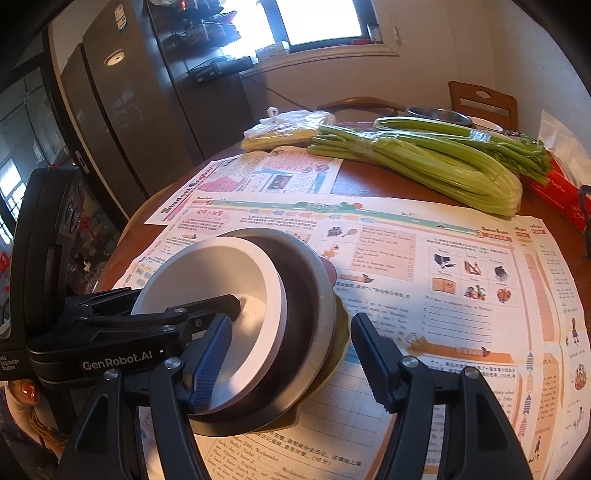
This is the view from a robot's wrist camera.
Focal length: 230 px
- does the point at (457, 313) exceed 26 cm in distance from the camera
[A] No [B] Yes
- A
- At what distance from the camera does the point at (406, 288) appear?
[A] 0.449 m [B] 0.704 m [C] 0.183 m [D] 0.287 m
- C
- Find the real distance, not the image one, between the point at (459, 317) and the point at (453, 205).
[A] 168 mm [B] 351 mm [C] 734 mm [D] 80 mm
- A
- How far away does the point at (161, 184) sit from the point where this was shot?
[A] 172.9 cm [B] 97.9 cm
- B
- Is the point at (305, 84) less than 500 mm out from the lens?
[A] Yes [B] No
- B
